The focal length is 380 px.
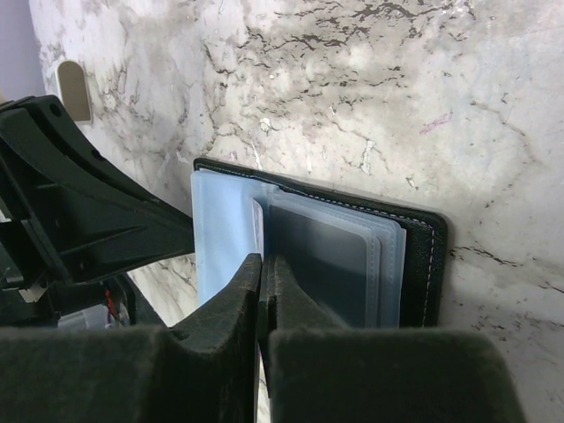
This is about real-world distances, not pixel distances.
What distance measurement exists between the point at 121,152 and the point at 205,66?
0.187 m

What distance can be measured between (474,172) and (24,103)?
218 millimetres

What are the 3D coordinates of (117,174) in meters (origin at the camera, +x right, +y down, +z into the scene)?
(-0.096, -0.021, 0.224)

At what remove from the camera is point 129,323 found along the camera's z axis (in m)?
0.444

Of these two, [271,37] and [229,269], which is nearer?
[271,37]

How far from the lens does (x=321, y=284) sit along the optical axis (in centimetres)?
15.4

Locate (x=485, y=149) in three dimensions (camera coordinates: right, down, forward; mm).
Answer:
(54, -16, 100)

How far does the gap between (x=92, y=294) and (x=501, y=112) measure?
0.500 m

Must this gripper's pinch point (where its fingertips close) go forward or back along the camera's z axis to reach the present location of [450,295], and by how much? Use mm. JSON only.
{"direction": "back", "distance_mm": 32}

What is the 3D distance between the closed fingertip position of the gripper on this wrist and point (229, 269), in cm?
6.4

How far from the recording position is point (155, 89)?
26.0 cm

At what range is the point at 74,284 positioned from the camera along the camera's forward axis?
220 millimetres

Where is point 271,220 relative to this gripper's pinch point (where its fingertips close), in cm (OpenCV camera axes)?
(0.1, -1.5, 2.3)

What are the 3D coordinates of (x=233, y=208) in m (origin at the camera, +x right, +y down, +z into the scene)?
(-0.024, -0.001, 0.195)

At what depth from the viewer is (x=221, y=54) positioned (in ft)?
0.619

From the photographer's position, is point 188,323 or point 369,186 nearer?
point 188,323

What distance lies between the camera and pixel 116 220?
217 mm

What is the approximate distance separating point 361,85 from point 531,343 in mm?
91

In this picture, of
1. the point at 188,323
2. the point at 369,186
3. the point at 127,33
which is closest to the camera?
the point at 188,323

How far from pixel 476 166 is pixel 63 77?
0.406 m

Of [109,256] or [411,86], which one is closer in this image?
[411,86]

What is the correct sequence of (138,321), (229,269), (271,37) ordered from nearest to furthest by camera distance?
(271,37) < (229,269) < (138,321)

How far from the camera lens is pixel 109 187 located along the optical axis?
0.213m

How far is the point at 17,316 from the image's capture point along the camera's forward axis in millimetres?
412

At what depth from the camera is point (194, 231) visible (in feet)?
0.725

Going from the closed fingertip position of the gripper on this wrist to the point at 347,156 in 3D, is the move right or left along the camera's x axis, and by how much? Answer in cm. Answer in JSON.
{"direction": "right", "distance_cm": 3.0}

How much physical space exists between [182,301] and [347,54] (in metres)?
0.242
